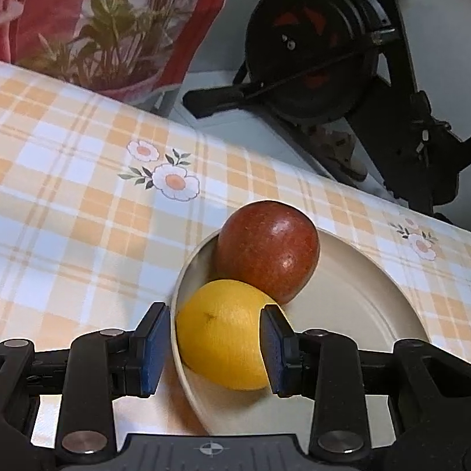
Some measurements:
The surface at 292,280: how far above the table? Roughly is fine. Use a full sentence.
The surface at 292,280 is 5 cm above the table.
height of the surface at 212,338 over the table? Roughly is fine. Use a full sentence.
Relative to the table, the height of the surface at 212,338 is 4 cm.
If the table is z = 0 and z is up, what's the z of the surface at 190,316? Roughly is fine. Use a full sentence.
Relative to the table, the height of the surface at 190,316 is 4 cm.
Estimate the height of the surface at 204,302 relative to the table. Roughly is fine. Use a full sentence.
The surface at 204,302 is 5 cm above the table.
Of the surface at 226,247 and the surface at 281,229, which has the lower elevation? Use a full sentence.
The one that's lower is the surface at 226,247.
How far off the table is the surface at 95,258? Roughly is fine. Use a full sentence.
Measured up from the table, the surface at 95,258 is at 0 cm.
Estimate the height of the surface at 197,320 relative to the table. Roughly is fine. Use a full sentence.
Measured up from the table, the surface at 197,320 is at 4 cm.
